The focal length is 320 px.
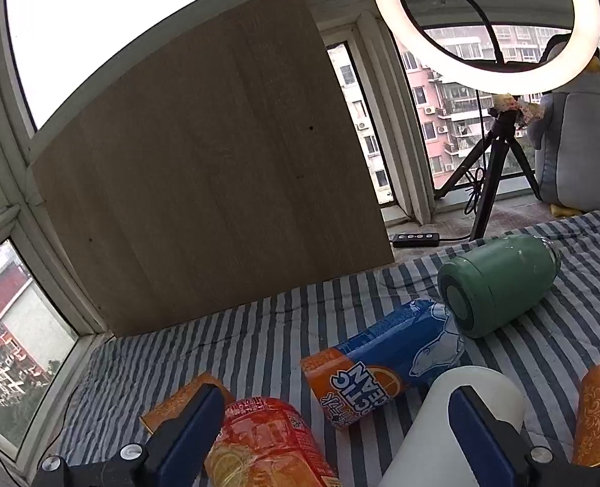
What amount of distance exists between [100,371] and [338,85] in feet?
1.898

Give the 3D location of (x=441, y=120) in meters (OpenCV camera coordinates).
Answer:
(0.208, -0.198, 0.428)

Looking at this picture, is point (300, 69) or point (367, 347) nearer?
point (367, 347)

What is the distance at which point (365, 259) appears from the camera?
1.377ft

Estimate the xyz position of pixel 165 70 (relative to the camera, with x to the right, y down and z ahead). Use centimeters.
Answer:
(-18.5, -24.2, 35.7)

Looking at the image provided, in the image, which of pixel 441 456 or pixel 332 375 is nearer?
pixel 441 456

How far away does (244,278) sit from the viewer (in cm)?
45.5

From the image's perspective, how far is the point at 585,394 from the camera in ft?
0.409

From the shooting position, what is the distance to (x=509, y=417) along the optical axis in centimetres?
13.0

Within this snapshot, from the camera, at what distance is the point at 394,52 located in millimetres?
369

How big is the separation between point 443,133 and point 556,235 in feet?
0.755

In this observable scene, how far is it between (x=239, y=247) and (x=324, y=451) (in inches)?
11.64

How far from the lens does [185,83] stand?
0.363 meters

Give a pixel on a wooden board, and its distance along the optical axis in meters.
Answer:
[210, 161], 0.399 meters

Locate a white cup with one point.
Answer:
(451, 443)

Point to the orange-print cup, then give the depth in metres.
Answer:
[272, 473], 0.143 metres

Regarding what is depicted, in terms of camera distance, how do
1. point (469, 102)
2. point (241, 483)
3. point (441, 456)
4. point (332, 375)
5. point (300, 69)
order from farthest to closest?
point (469, 102) → point (300, 69) → point (332, 375) → point (241, 483) → point (441, 456)

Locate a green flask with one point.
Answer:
(497,284)

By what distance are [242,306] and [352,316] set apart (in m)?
0.171

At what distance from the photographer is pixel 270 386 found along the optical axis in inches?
11.56

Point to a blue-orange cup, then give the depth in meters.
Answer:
(379, 361), 0.209 meters

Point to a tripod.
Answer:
(487,23)

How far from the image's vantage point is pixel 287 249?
1.411 feet
